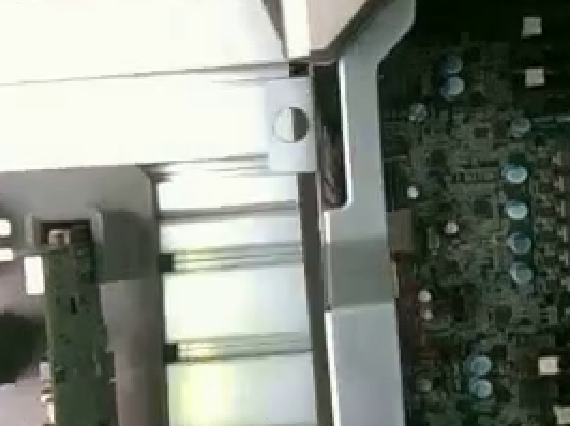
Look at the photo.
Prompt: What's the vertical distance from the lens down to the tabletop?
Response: 36.8 centimeters.

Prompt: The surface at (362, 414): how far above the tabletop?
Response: 16.5 centimeters.

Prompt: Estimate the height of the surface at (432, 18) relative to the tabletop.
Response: 1.5 centimeters.

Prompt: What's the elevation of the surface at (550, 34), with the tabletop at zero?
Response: 2.1 centimeters.

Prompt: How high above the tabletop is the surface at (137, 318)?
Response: 0.0 centimeters.

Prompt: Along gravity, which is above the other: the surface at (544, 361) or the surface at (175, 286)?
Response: The surface at (544, 361).

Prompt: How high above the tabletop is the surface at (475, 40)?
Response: 1.6 centimeters.

